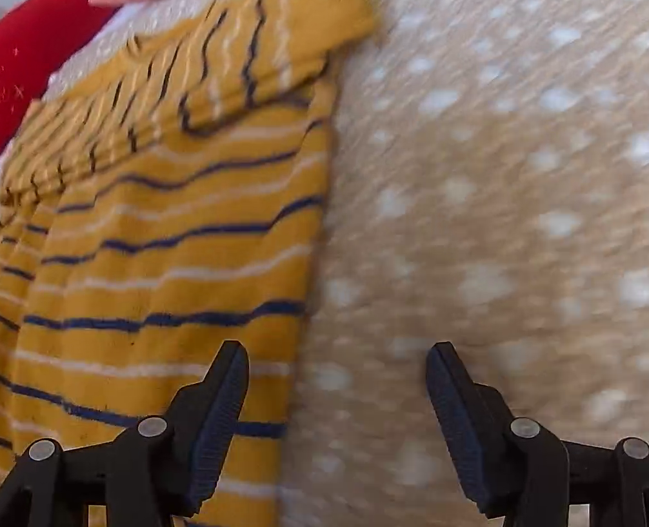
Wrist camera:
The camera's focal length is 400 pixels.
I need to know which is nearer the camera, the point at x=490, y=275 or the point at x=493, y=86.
The nearer one is the point at x=490, y=275.
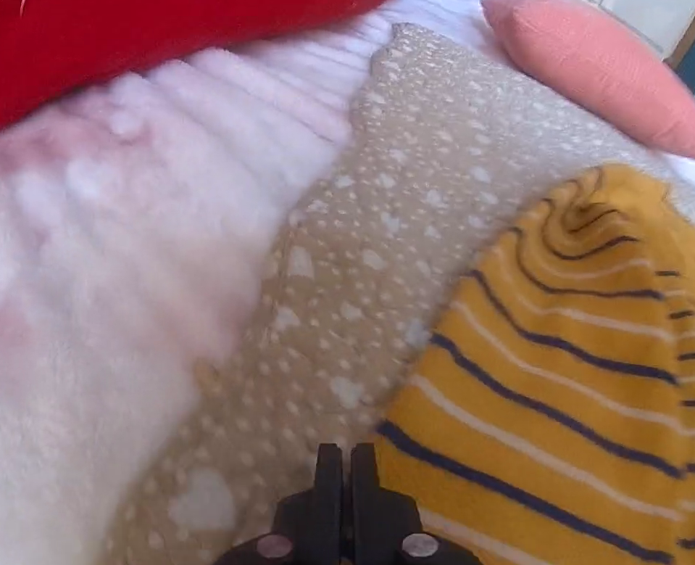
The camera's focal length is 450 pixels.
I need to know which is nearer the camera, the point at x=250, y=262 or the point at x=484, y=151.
The nearer one is the point at x=250, y=262.
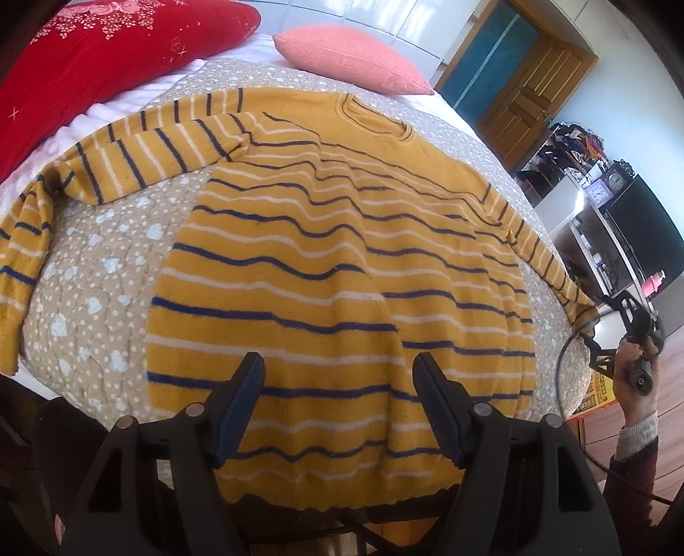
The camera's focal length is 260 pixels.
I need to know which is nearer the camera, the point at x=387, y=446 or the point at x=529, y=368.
The nearer one is the point at x=387, y=446.
